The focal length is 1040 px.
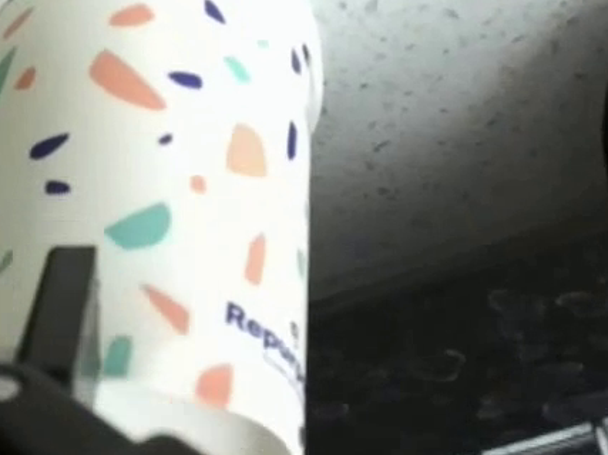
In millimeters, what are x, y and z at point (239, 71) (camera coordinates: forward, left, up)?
(215, 14, 32)

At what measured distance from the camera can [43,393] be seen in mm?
112

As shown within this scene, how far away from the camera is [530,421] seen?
23.6cm

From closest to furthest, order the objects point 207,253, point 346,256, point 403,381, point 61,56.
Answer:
point 207,253
point 61,56
point 403,381
point 346,256

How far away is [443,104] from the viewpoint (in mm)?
279

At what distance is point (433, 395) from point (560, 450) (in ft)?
0.09

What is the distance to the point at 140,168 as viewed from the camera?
189mm

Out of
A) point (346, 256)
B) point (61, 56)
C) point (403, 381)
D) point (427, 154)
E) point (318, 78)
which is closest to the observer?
point (61, 56)

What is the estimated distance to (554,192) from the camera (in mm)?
305

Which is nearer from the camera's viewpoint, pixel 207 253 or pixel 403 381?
pixel 207 253

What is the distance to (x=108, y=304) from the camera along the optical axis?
0.17 meters

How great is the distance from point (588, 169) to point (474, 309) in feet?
0.27

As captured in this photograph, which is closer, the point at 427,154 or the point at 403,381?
the point at 403,381

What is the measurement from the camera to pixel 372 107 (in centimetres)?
27.8

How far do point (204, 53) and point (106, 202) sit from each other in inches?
1.76

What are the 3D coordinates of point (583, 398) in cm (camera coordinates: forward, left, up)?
(23.3, -5.8, -3.6)

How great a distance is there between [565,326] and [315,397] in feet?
0.19

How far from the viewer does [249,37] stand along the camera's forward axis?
0.738ft

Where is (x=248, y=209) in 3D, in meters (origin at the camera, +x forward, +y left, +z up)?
(0.195, 0.011, 0.003)

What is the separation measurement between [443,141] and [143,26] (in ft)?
0.35

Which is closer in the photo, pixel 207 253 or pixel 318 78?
pixel 207 253

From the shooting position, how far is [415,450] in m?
0.24

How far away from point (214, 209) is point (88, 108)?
0.03 metres
